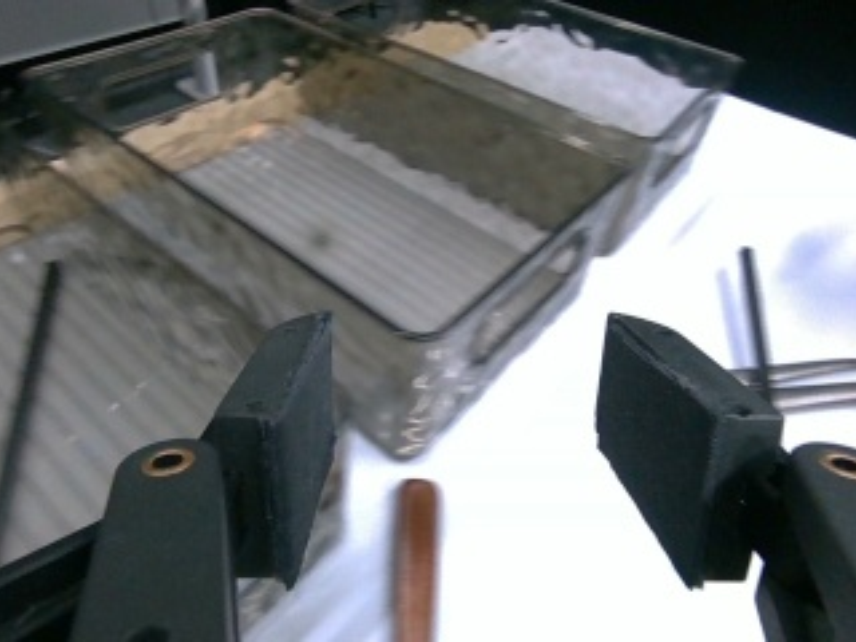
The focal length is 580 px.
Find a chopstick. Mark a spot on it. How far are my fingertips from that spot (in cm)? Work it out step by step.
Where the fingertips would meet: pixel (467, 360), depth ≈ 11.4 cm
Chopstick: pixel (418, 496), depth ≈ 22.0 cm
Forward = object depth - fingertip depth = 22.0 - 11.4 = 10.6 cm
Right of the fingertips ≈ -0.9 cm
Down from the fingertips ≈ 5.9 cm
Total distance = sqrt(forward^2 + right^2 + down^2) = sqrt(10.6^2 + (-0.9)^2 + 5.9^2) = 12.2 cm
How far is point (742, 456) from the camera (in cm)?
7.0
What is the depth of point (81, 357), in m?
0.257
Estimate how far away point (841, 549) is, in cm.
5.4
